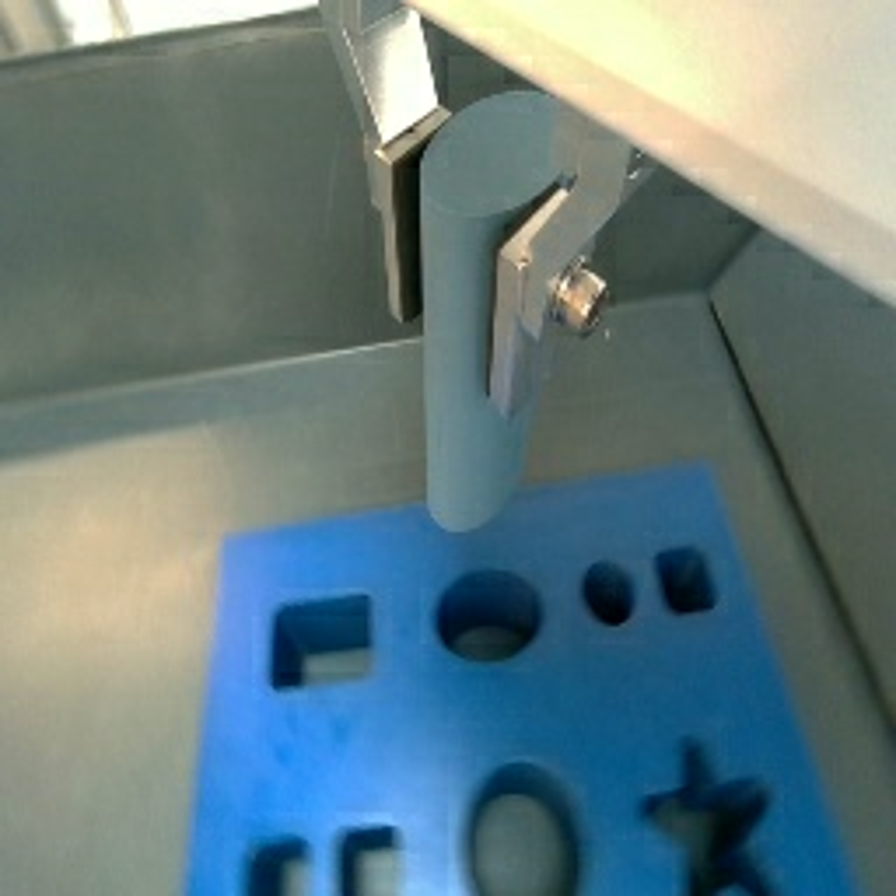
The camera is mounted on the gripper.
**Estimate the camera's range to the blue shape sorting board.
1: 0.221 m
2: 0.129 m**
1: 0.221 m

